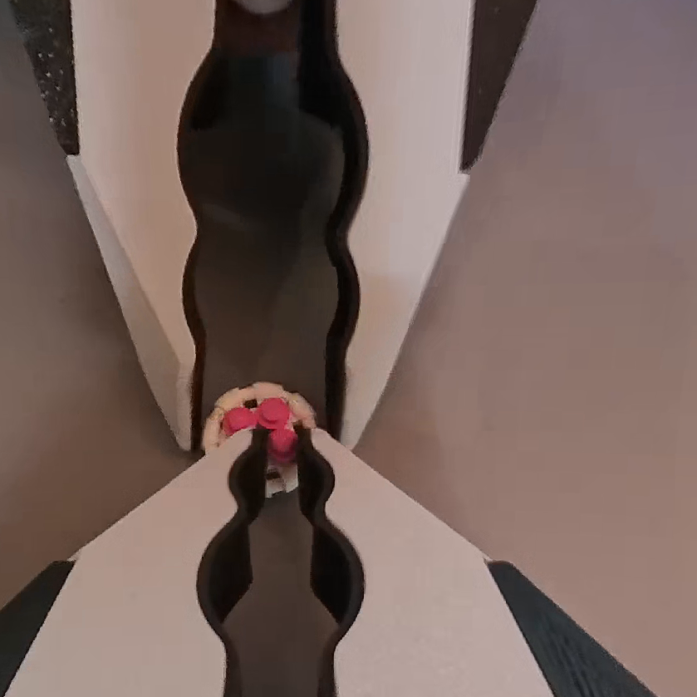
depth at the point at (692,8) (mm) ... 245
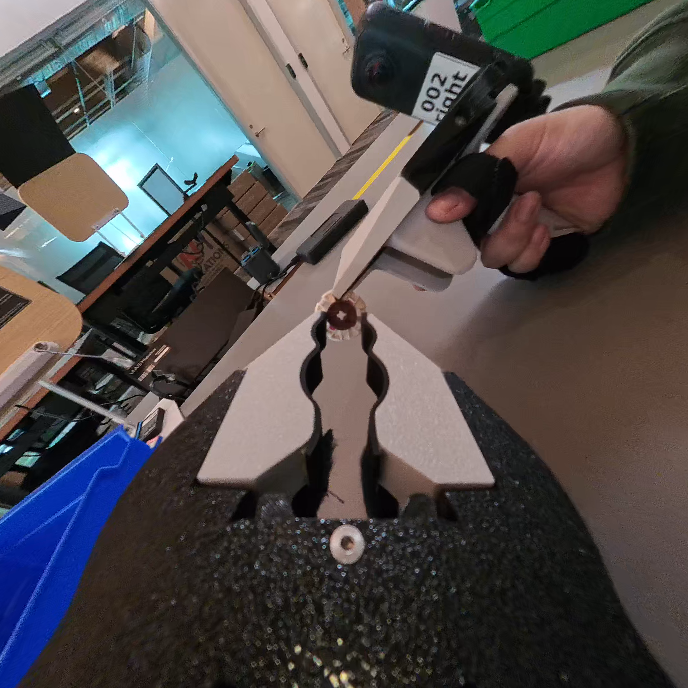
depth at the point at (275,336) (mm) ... 383
